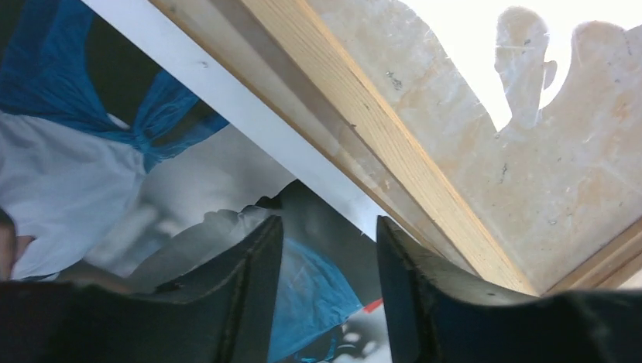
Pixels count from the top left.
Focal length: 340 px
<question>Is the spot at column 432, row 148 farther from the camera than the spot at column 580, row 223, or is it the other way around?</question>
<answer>It's the spot at column 580, row 223.</answer>
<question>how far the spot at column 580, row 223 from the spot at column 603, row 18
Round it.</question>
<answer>My estimate is 12 cm.</answer>
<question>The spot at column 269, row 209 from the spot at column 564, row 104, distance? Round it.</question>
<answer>The distance is about 16 cm.</answer>
